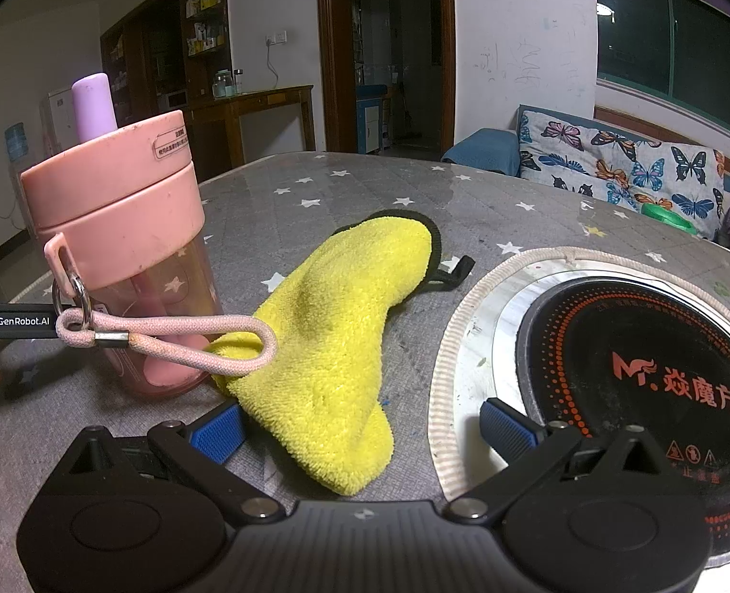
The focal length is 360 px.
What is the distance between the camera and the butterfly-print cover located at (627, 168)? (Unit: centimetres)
123 cm.
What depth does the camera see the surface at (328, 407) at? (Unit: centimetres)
11 cm.
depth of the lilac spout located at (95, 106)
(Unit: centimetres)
10 cm.
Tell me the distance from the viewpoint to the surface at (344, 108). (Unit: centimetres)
216 cm.
